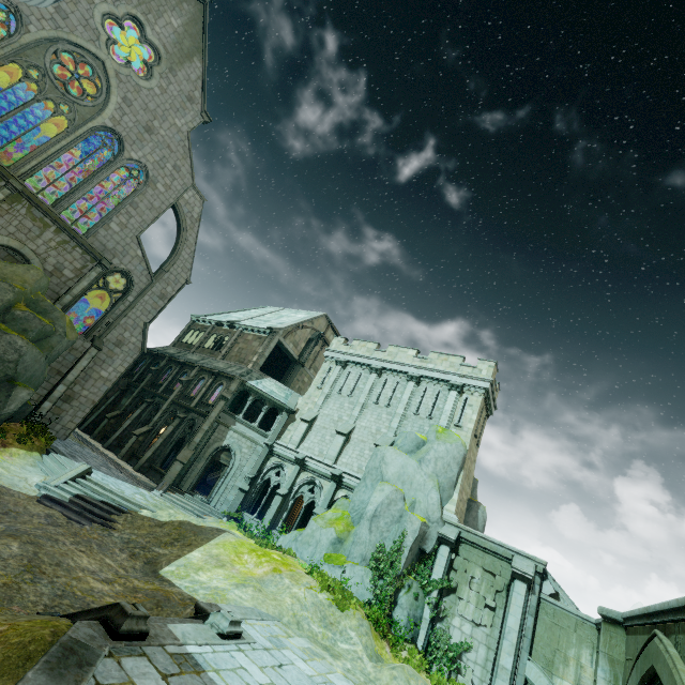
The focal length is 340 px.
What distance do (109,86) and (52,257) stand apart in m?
11.8

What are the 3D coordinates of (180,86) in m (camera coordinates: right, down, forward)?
(-12.21, -19.30, 25.78)

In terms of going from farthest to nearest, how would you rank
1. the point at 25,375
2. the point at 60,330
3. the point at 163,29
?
the point at 163,29, the point at 60,330, the point at 25,375

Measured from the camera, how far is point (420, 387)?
24922mm

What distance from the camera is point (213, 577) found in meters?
12.5

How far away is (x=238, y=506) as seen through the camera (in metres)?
23.7

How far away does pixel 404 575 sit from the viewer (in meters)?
16.7

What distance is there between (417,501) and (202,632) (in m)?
13.1

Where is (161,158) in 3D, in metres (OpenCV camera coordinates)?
(-13.45, -13.61, 25.39)

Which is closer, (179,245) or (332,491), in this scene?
(332,491)

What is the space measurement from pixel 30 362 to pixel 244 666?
1832 centimetres

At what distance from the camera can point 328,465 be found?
2319cm

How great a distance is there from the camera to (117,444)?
2753 centimetres

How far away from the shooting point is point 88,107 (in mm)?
21609

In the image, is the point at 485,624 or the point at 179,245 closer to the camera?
the point at 485,624

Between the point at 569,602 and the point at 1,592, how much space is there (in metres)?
20.4

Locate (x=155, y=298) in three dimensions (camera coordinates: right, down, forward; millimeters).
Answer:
(-14383, -3421, 26375)

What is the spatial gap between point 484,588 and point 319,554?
8.19 m

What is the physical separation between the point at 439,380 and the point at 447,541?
1041 cm

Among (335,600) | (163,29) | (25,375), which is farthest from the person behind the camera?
(163,29)

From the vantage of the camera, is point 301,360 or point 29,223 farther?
point 301,360

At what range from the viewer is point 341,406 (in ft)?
87.0

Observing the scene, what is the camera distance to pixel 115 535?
1363 centimetres
